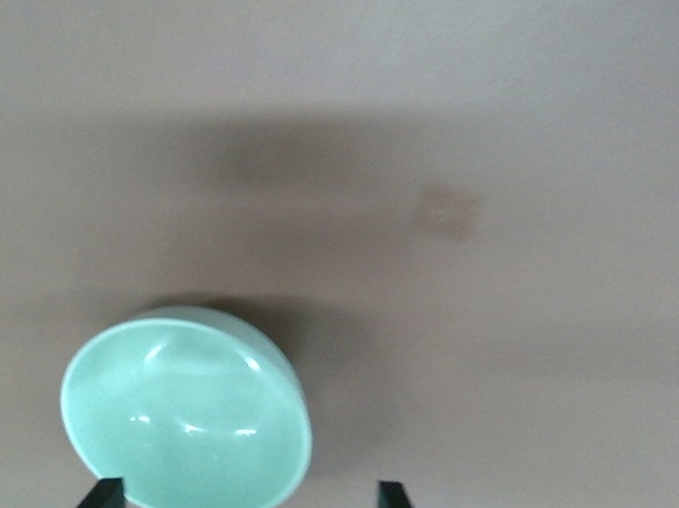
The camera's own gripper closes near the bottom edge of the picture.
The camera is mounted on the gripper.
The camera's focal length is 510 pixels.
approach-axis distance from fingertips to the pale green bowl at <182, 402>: 12.4 centimetres
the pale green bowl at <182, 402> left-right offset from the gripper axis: 4.8 centimetres to the left
